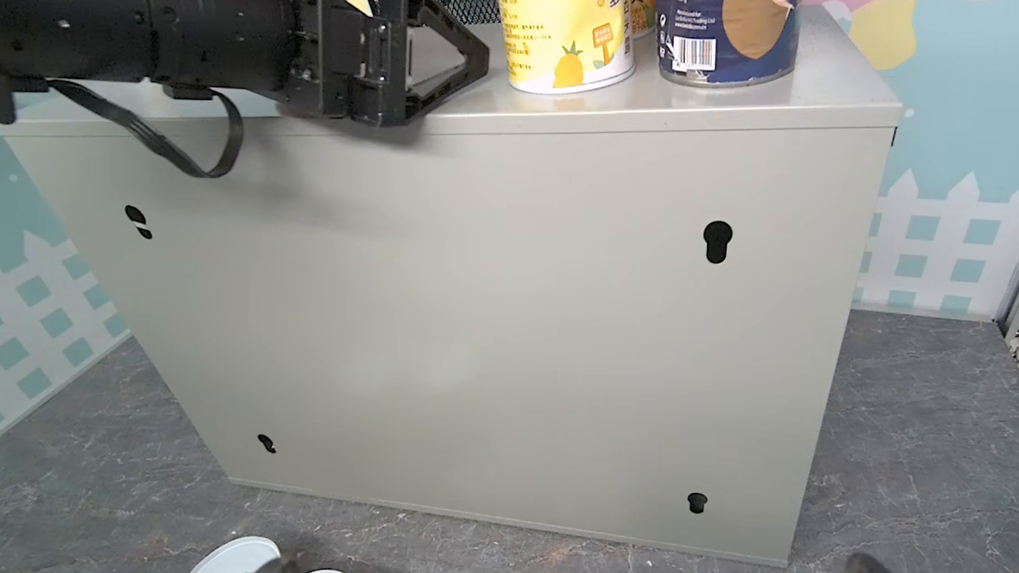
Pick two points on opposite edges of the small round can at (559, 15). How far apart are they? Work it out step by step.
Real size ≈ 6.6 cm
Edges: (502, 22), (626, 7)
Size in pixels = sqrt((626 - 502)^2 + (22 - 7)^2) = 125 px
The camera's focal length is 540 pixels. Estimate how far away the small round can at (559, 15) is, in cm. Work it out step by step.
Distance = focal length * real size / size in pixels = 540 * 6.6 / 125 = 28.5 cm
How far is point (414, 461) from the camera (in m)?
0.459
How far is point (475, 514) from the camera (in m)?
0.486
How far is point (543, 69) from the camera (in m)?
0.289
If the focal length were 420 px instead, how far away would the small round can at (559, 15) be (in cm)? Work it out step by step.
Distance = focal length * real size / size in pixels = 420 * 6.6 / 125 = 22.2 cm
